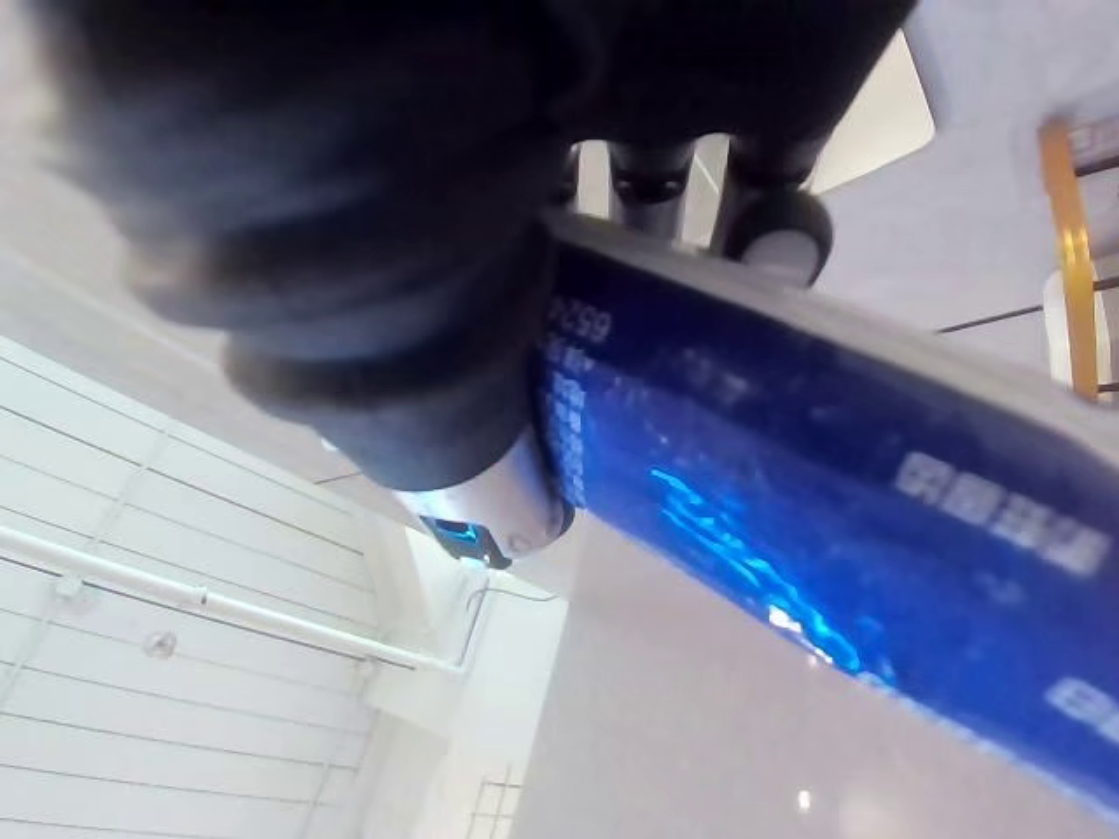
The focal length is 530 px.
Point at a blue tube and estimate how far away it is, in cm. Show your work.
Location: (840, 544)
Edge pixels: (776, 629), (934, 337)
Apparent span = √((934 − 776)² + (629 − 337)²) = 332 px
True span ≈ 4.7 cm
Depth = focal length × true span / apparent span = 530 × 4.7 / 332 = 7.5 cm
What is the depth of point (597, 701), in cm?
88.0
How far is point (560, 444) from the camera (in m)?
0.09
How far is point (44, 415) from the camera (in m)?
1.81
